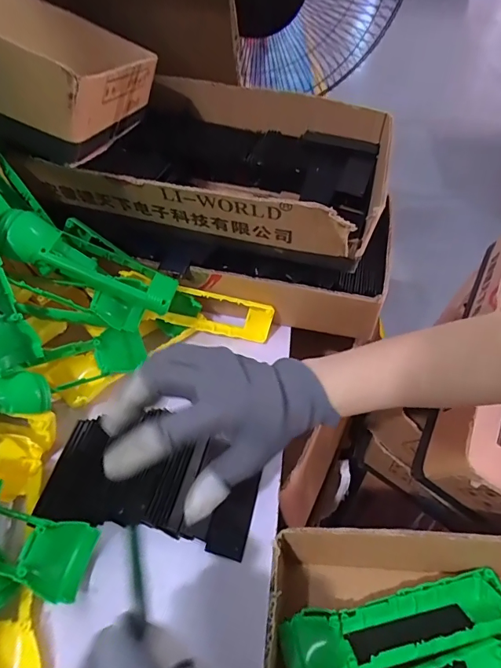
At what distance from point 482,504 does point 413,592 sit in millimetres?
141

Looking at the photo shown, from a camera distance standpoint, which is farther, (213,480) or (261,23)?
(261,23)

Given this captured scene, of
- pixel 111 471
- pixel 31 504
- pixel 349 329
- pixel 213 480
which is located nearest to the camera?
pixel 111 471

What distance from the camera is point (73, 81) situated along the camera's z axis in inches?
12.44

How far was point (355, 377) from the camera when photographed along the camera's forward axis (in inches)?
13.40

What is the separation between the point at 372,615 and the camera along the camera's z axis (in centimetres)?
32.9

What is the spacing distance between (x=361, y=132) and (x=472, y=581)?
472 millimetres

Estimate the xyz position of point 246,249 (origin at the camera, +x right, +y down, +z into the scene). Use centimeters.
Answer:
(-0.4, -8.6, 44.6)

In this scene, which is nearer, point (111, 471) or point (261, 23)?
point (111, 471)

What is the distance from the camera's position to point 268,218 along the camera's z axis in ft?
1.29

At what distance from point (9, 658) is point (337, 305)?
385 millimetres

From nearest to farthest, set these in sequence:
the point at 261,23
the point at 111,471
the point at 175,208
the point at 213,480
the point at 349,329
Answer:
the point at 111,471 → the point at 213,480 → the point at 175,208 → the point at 349,329 → the point at 261,23

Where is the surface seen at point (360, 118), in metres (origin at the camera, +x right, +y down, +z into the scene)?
(0.129, -0.252, 0.510)

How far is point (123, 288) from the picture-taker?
40.7 cm

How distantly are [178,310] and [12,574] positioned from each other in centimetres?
26.8

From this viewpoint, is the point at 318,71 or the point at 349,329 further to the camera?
the point at 318,71

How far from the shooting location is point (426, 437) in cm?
44.7

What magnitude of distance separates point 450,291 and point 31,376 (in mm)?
1953

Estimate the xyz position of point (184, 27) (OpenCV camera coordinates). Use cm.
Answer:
(-9.4, -43.3, 61.8)

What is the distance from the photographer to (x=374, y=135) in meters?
0.53

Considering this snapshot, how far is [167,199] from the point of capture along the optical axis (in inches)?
16.17

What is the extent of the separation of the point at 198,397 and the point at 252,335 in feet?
0.67

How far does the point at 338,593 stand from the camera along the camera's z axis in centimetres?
35.9
